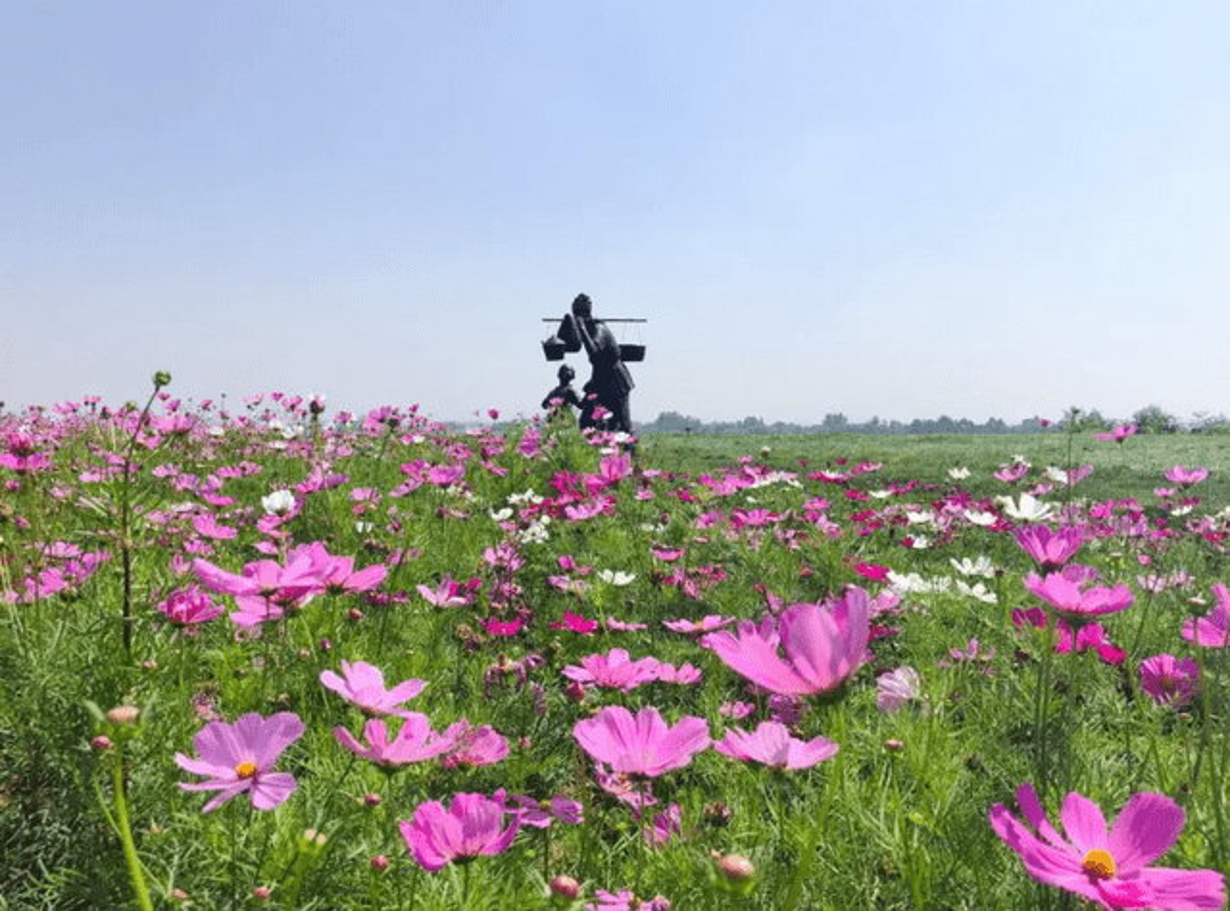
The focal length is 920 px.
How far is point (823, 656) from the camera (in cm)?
42.4
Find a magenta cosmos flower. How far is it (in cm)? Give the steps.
Location: (804, 646)
Edges: (727, 664), (869, 631)
Span in pixels = sqrt((869 - 727)**2 + (664 - 631)**2) = 146 px
Actual span ~ 6.8 cm
Depth = focal length * actual span / span in pixels = 920 * 6.8 / 146 = 42.8 cm
